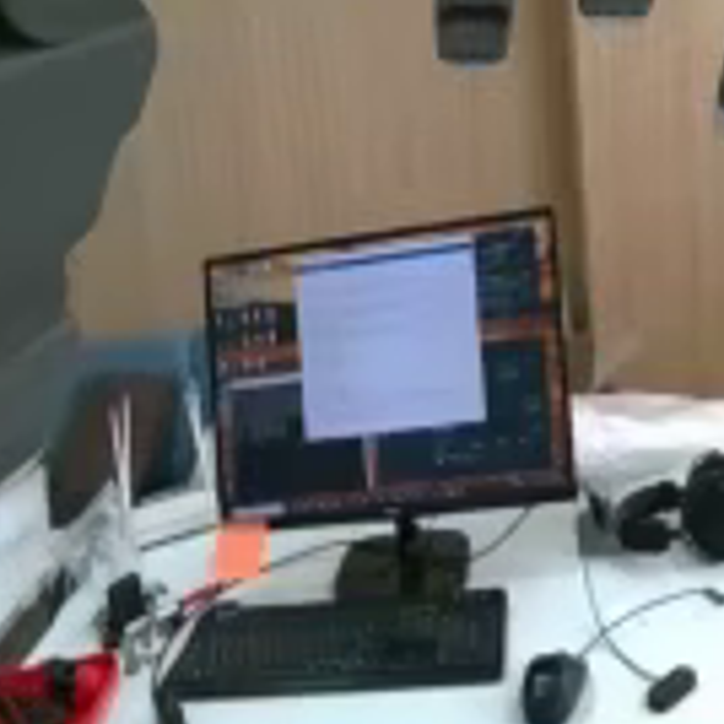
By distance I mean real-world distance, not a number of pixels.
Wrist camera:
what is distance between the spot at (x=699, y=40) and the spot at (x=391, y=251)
Approximately 178.8 centimeters.

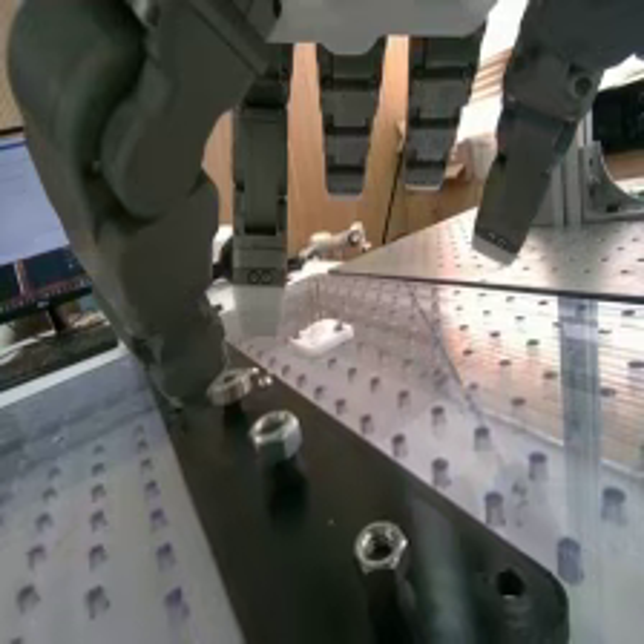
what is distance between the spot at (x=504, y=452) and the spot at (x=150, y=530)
Approximately 14.5 centimeters.

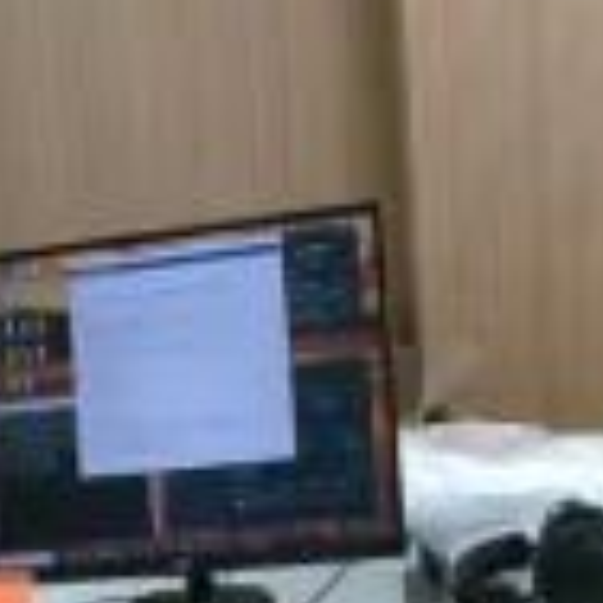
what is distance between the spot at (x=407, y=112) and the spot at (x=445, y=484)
Approximately 151.1 centimeters.

